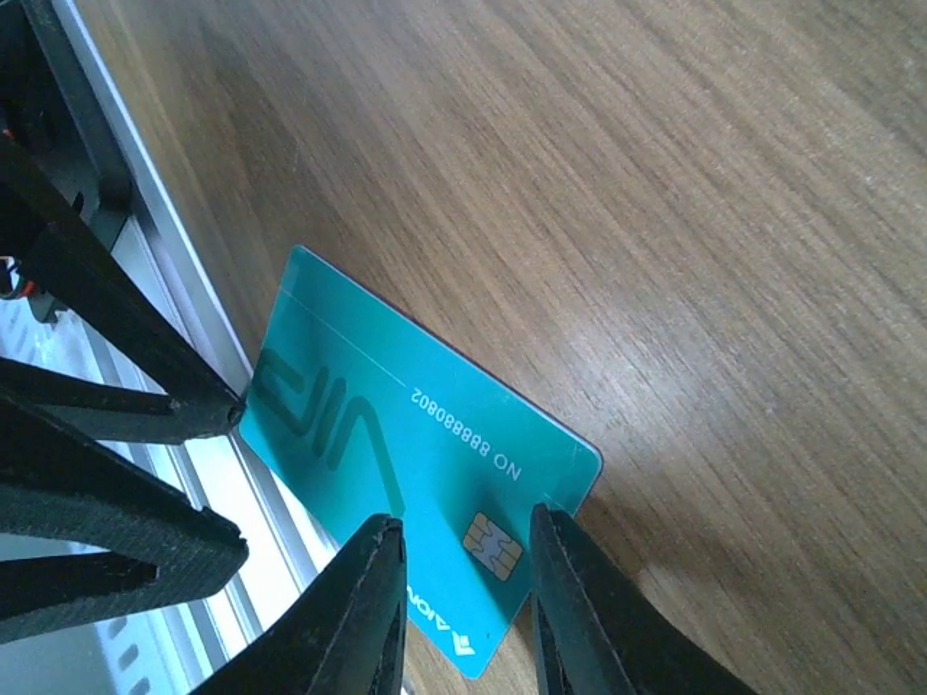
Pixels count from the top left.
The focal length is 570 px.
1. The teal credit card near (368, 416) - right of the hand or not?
No
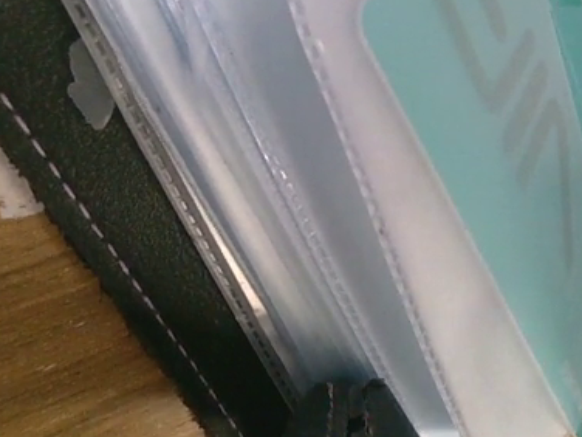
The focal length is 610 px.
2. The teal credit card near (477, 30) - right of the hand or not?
Yes
